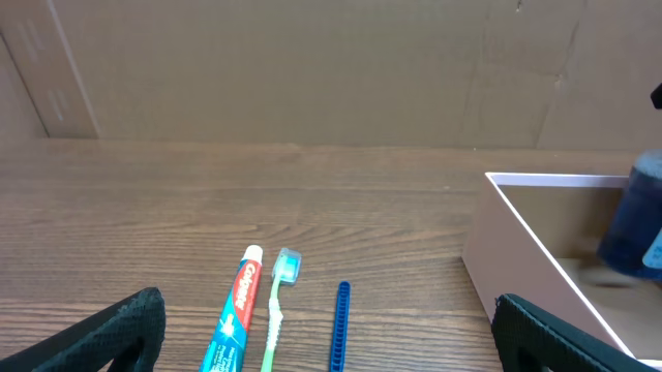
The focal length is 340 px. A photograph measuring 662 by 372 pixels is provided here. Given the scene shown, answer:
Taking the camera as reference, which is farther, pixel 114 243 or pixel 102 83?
pixel 102 83

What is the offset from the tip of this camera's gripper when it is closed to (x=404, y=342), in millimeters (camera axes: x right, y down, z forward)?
(61, 93, 178)

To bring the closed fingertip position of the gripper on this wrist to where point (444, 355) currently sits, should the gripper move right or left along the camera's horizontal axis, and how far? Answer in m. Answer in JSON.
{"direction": "right", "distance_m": 0.090}

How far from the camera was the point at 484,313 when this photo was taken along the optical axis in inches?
11.78

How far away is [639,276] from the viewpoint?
0.291 meters

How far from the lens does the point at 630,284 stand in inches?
13.04

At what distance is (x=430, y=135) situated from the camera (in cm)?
61.0

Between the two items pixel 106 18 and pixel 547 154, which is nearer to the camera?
pixel 106 18

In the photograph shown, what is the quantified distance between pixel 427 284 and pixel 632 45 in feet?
1.768

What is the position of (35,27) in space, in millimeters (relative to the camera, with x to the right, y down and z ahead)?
(-461, -249, 518)

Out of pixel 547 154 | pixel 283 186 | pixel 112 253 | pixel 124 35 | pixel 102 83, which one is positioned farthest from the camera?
pixel 547 154

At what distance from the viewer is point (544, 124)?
59.8 cm

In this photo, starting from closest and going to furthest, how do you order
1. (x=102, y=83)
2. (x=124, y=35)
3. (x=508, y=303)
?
(x=508, y=303) → (x=124, y=35) → (x=102, y=83)

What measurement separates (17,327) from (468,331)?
14.84 inches

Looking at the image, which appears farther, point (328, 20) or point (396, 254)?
point (328, 20)

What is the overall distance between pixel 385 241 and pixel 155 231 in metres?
0.266

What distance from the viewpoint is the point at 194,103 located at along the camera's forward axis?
581 millimetres

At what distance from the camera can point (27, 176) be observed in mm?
497

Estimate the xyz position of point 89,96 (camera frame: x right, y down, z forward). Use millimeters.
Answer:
(-420, -157, 576)

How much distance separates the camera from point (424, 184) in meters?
0.500

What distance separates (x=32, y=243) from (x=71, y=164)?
0.679ft

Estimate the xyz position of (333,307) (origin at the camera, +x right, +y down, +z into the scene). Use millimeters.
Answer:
(1, 108, 302)

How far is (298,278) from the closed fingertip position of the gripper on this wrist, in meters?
0.244

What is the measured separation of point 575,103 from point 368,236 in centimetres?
46.9

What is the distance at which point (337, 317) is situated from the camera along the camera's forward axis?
0.283 metres

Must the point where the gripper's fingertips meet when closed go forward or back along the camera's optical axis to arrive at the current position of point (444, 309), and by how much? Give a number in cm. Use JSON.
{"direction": "forward", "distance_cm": 20.7}

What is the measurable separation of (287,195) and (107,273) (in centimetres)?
22.2
